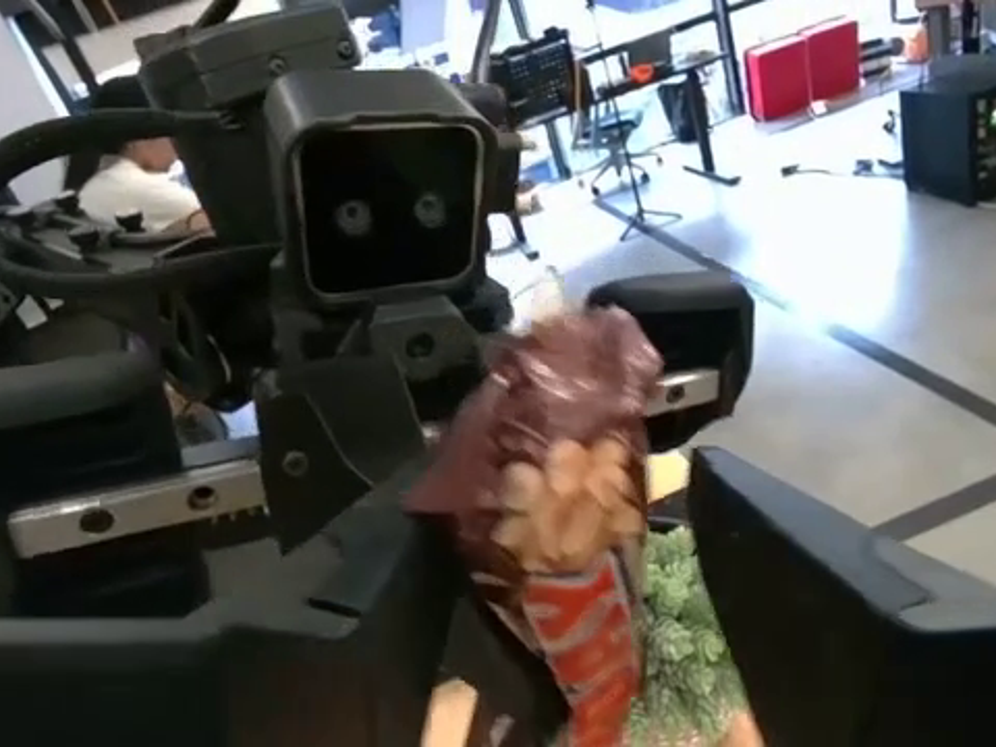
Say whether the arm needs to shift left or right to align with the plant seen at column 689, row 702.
Right
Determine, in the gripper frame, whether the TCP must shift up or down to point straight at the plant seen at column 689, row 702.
Down
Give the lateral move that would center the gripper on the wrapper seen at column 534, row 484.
Left: 10mm
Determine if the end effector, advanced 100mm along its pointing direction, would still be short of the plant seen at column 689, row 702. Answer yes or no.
Yes
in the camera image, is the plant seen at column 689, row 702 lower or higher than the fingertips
Lower
